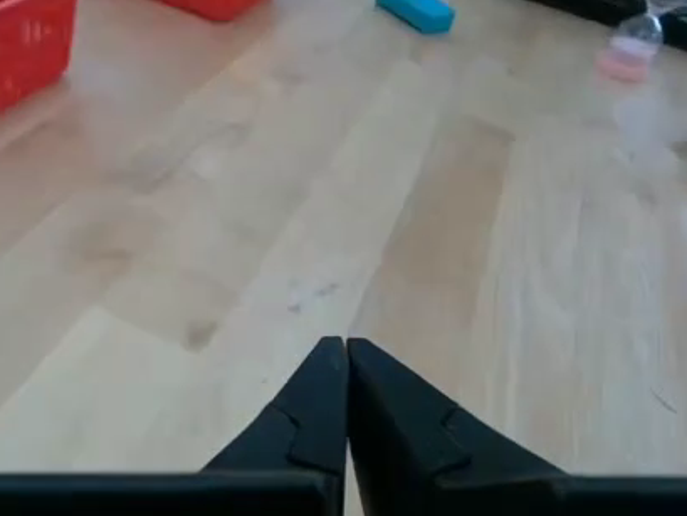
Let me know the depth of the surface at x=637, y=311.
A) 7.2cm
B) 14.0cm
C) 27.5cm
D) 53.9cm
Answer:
C
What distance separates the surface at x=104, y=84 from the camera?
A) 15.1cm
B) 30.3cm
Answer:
B
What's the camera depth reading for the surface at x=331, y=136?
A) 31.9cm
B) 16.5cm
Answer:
A
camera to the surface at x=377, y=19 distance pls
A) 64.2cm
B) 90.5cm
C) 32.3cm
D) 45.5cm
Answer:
D
